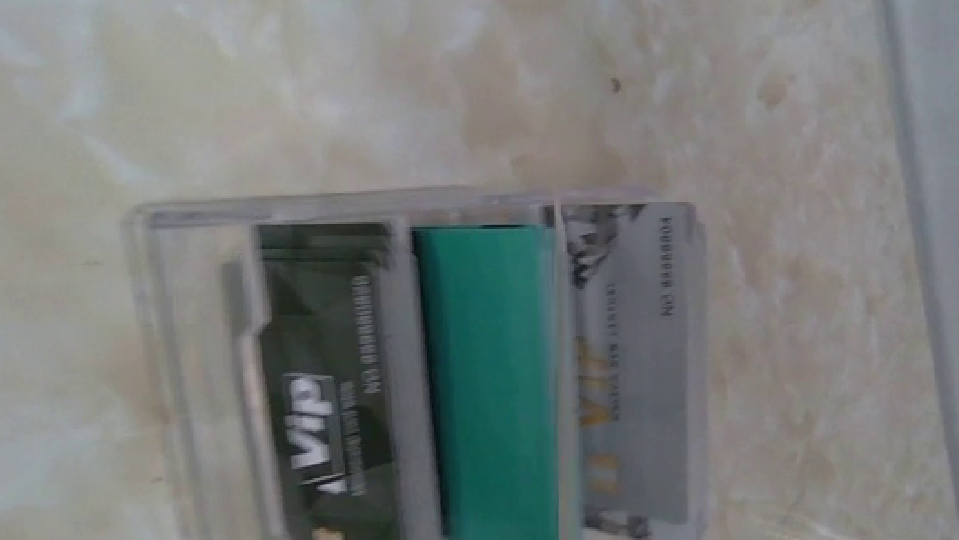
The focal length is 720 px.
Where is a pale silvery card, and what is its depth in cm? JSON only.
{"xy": [634, 375], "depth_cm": 19.0}
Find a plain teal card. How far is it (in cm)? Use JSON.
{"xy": [498, 393], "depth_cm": 17.8}
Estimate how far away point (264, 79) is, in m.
0.188
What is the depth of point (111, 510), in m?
0.182
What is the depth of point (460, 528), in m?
0.196
